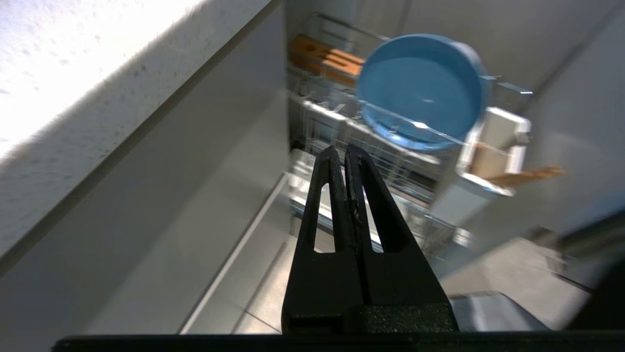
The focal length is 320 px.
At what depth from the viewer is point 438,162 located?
53.0 centimetres

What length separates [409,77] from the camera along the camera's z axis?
52.2 centimetres

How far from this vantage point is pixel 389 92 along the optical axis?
540 mm

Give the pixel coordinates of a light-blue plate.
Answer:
(422, 91)

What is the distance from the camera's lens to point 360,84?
1.768 ft

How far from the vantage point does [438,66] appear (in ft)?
1.623

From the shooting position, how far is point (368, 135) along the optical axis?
0.585m

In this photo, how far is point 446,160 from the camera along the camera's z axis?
539 millimetres
